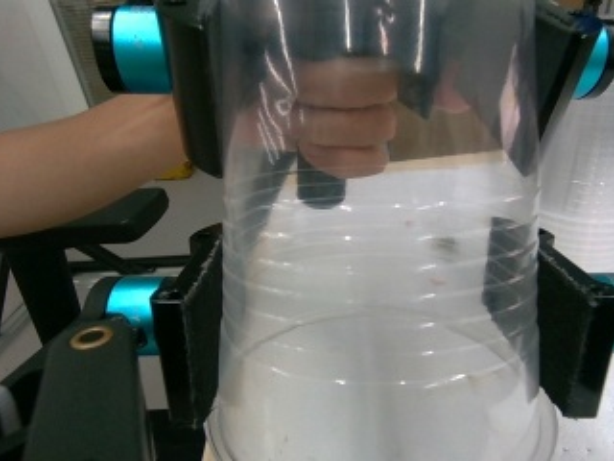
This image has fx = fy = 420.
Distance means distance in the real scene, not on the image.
Euclidean distance the spot at x=210, y=356 to the spot at x=401, y=344 ... 36 mm
Euclidean distance the spot at x=12, y=110 to the spot at x=23, y=169 ... 1994 mm
Euclidean distance the spot at x=173, y=396 to the spot at x=377, y=429 ... 36 mm
nearest pick (the spot at x=401, y=344, the spot at x=12, y=110) ... the spot at x=401, y=344
